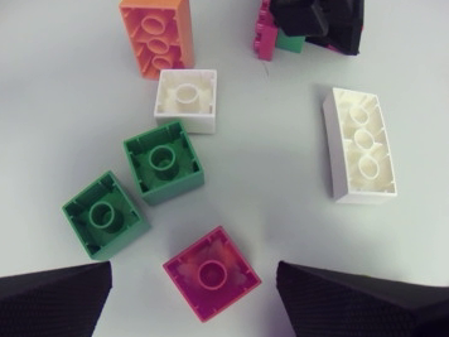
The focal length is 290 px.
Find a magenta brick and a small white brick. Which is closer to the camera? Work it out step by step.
Magenta brick: at (213, 277), depth ≈ 12.4 cm
Small white brick: at (188, 85), depth ≈ 14.8 cm
Depths: 12.4 < 14.8
Closer to the camera: magenta brick
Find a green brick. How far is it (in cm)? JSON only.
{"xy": [104, 216], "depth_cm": 14.2}
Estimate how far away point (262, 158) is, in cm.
15.7
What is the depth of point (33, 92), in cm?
18.2
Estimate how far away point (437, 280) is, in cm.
13.0
